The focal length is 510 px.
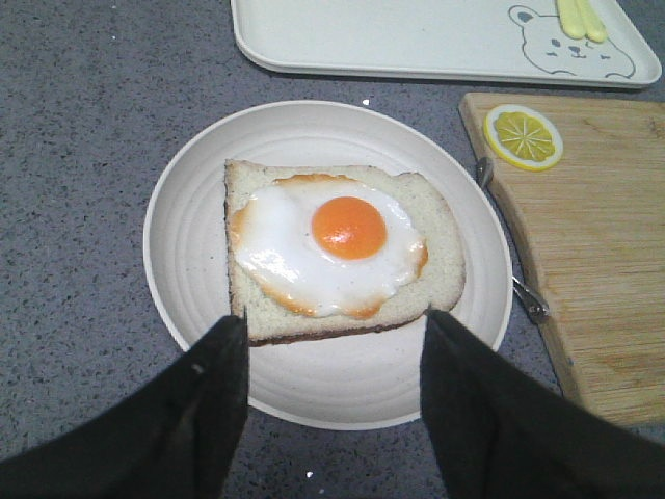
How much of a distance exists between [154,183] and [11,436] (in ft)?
0.472

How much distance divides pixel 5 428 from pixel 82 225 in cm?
10.4

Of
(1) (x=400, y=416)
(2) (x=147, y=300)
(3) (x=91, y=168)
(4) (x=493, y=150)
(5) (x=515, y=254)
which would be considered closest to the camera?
(1) (x=400, y=416)

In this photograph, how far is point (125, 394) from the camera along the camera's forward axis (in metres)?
0.235

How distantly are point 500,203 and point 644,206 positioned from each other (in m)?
0.103

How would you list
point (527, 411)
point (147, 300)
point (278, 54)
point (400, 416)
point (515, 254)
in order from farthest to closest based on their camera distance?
point (278, 54), point (515, 254), point (147, 300), point (400, 416), point (527, 411)

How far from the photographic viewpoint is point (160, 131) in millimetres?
320

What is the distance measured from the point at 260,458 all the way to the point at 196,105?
22.1 centimetres

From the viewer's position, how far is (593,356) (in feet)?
0.920

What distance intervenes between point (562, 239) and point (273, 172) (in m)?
0.184

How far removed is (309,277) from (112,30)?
0.237 m

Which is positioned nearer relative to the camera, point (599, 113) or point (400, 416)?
point (400, 416)

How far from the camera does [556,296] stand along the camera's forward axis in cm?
29.6

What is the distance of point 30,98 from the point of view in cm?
31.3

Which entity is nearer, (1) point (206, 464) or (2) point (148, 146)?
(1) point (206, 464)

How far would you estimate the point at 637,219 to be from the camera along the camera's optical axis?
1.123ft

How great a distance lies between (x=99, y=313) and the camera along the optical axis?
9.93 inches

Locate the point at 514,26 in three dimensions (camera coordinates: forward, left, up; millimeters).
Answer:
(463, -164, 180)

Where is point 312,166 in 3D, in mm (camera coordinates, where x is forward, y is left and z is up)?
(324, 13, 38)

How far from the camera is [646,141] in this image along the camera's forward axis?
389 millimetres

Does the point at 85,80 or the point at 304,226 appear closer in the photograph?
the point at 304,226

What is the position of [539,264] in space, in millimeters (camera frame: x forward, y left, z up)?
(306, -124, -23)

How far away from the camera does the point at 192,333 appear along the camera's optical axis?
240 millimetres
